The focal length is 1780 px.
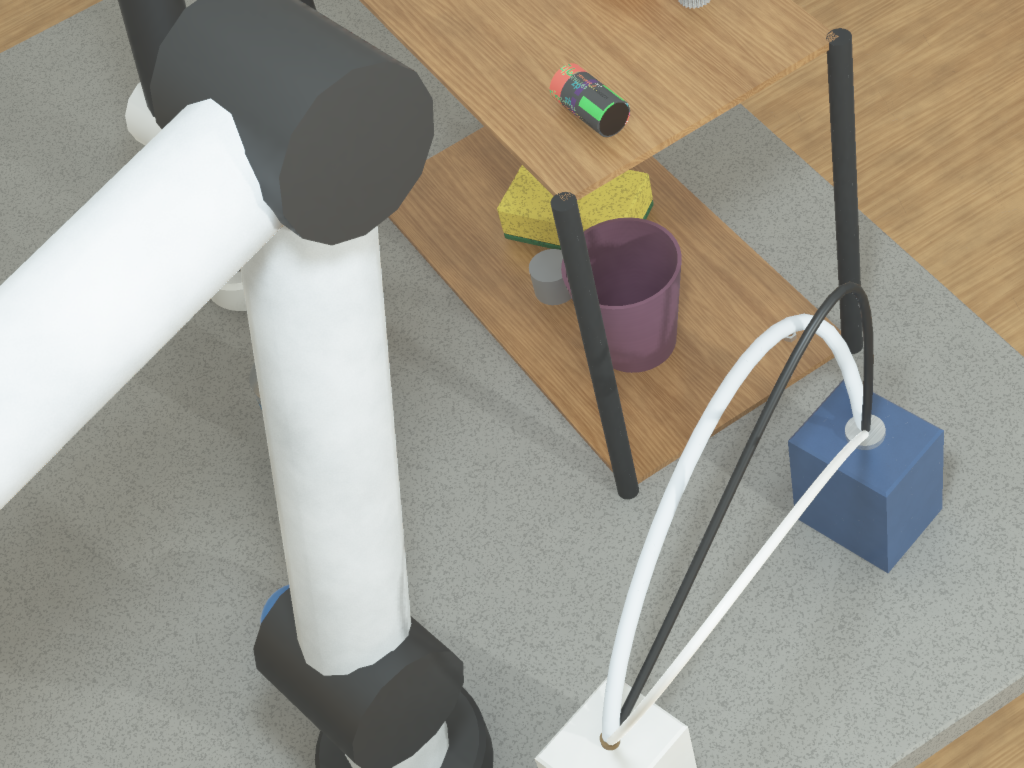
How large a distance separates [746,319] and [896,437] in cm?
23.6

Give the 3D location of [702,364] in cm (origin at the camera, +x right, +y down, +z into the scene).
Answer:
(14.9, -1.5, 138.7)

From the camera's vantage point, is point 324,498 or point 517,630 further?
point 517,630

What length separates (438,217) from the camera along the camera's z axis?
1535 mm

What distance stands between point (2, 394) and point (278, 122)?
165mm

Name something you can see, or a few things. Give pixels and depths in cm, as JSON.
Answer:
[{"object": "cup", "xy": [632, 278], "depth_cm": 140.5}, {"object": "battery", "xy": [589, 100], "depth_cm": 110.3}]

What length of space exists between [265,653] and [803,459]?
1.278 feet

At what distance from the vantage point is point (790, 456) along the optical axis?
4.036 ft

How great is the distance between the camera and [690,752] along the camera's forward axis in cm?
114.5

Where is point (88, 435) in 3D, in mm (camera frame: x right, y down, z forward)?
(-349, 42, 1463)

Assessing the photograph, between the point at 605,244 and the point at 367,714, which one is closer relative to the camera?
the point at 367,714

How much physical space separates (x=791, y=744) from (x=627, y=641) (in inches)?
6.46

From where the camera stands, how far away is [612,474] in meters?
1.346

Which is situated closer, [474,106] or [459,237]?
[474,106]

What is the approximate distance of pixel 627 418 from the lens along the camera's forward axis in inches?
53.88

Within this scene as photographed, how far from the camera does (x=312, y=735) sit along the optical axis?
1256mm

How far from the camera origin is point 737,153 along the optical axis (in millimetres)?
1527

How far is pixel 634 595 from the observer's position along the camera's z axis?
1106 mm
